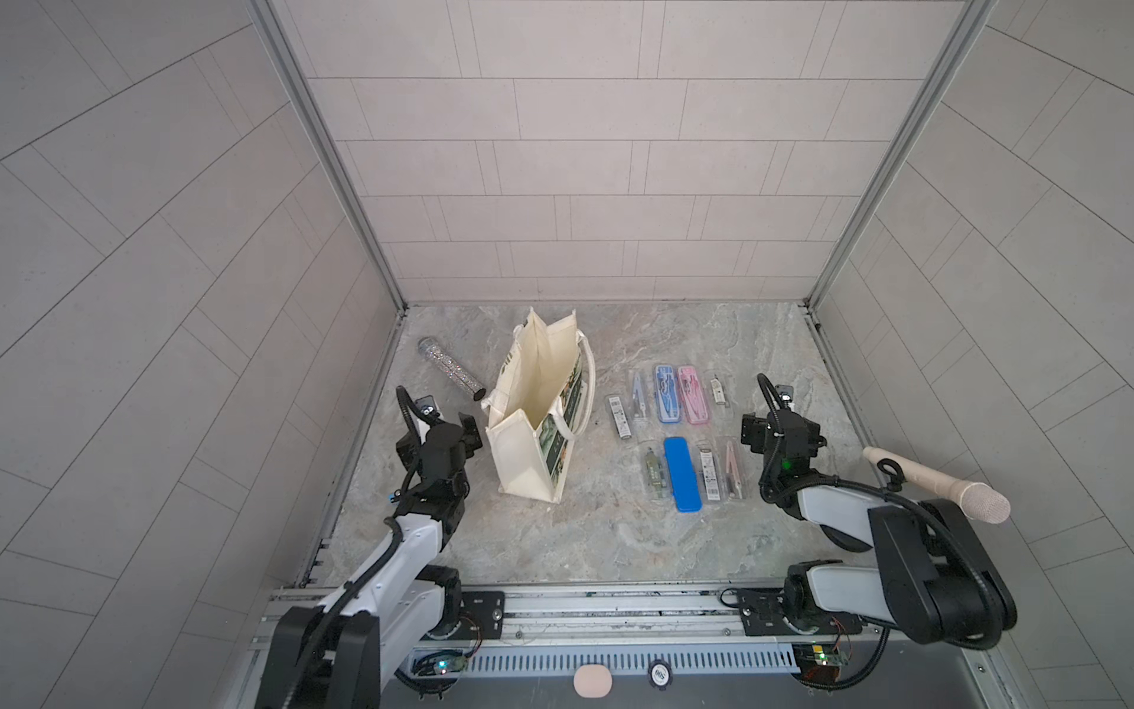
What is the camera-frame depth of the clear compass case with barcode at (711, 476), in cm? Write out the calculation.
Opposite edges: (711, 448), (711, 503)
Physical span ≈ 10.9 cm
Span in the image = 503 - 448 = 55 px
Focal length ≈ 440 px
Distance from the camera = focal length × physical span / span in the image = 440 × 10.9 / 55 = 87.2 cm
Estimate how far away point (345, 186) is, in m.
0.945
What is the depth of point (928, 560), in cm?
43.1
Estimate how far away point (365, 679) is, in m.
0.409
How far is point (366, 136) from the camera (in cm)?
89.0
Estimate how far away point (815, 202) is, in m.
1.021
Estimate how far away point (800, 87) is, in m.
0.829
